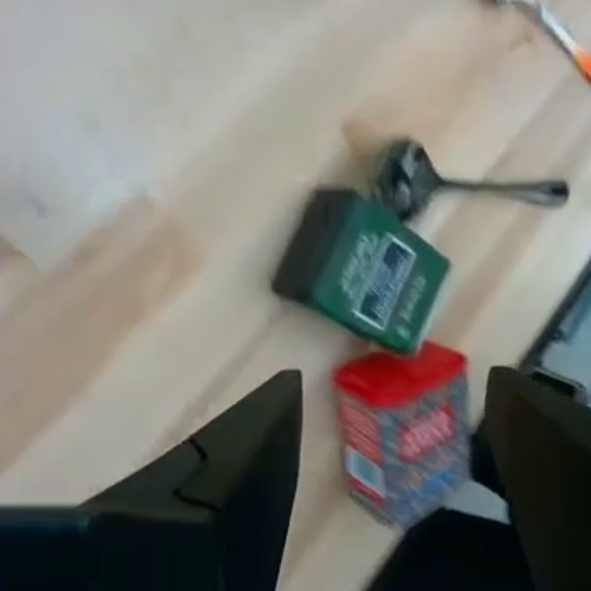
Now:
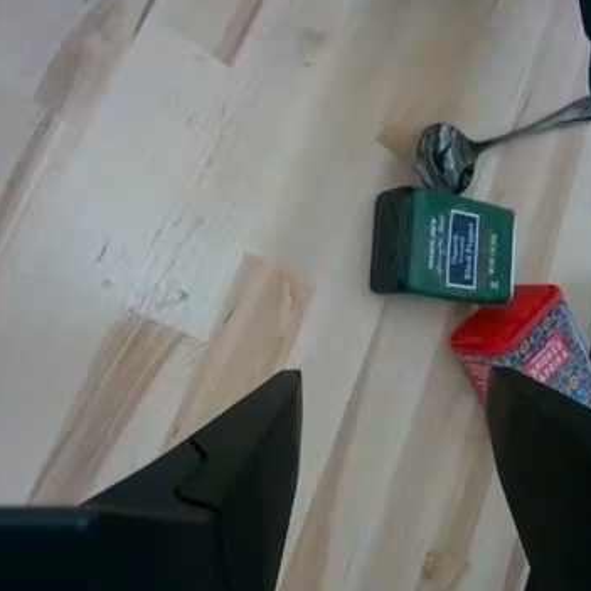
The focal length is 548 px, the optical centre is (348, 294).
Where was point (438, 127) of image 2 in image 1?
[408, 144]
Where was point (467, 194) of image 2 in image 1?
[411, 225]
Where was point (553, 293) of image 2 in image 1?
[458, 363]
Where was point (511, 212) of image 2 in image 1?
[447, 263]
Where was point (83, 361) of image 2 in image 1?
out of view
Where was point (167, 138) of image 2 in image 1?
[91, 14]
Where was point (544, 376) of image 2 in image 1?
[420, 446]
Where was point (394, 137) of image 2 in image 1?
[360, 133]
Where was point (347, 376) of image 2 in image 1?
[206, 372]
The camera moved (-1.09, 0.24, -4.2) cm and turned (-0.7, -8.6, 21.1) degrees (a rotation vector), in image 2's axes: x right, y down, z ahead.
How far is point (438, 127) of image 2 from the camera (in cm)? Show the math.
Match in image 1: (408, 144)
Lens distortion: small
Without the rotation = (408, 144) rotated by (0.7, 8.6, -21.1) degrees = (430, 107)
Parallax in y = 107 - 127 = -20 px
Pixels from centre = 107 - 294 = -187 px
Depth = (focal length * move down - pixels from centre * move ahead) / parallax = (548 * 0.24 - (-187) * (-4.2)) / (-20) = (131.52 - 785.4) / (-20) = -653.88 / (-20) = 32.7 cm
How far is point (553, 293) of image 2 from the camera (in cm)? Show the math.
Match in image 1: (458, 363)
Lens distortion: small
Without the rotation = (458, 363) rotated by (0.7, 8.6, -21.1) degrees = (562, 298)
Parallax in x = 562 - 553 = 9 px, too small to triangulate
Depth ~ 32.1 cm
